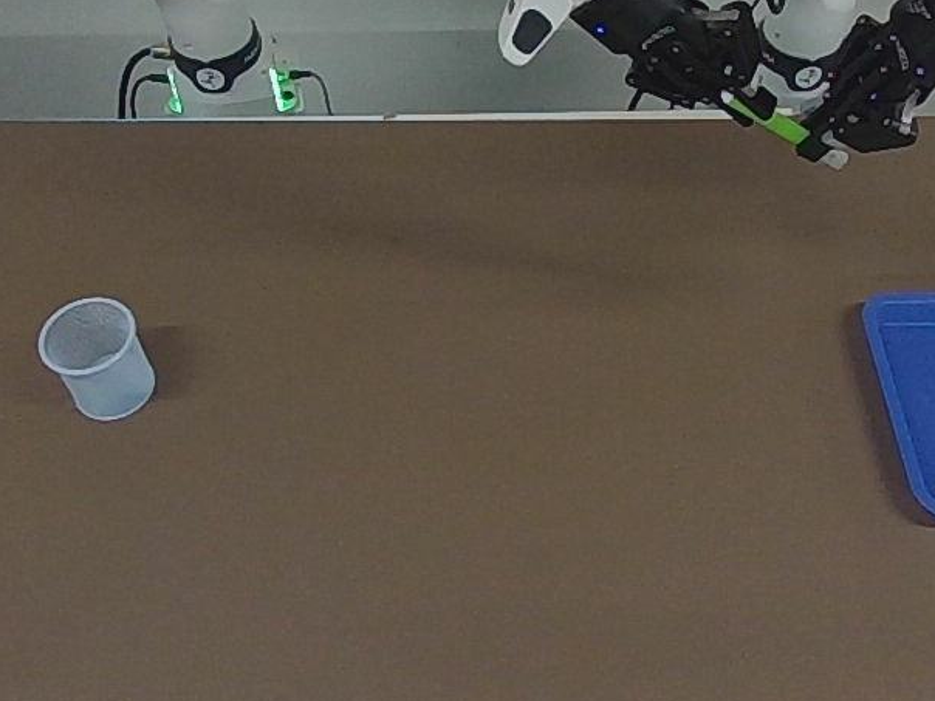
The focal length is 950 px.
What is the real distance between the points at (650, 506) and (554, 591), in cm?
12.8
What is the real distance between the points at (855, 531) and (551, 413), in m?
0.318
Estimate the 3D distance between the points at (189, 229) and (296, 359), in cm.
23.8
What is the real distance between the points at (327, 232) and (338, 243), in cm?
2.4
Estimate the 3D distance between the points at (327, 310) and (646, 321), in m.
0.357
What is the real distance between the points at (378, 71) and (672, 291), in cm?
111.3
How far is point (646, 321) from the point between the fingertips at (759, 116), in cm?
34.3
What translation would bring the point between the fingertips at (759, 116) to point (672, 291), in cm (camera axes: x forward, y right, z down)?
31.6, -1.9, 13.8
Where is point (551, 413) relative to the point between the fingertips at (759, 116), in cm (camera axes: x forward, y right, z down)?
22.2, -16.0, 26.7
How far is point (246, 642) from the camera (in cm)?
85.0
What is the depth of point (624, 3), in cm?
67.3
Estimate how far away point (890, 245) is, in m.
1.129
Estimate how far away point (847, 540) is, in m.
0.918
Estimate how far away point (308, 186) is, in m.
1.170
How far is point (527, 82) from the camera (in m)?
2.035
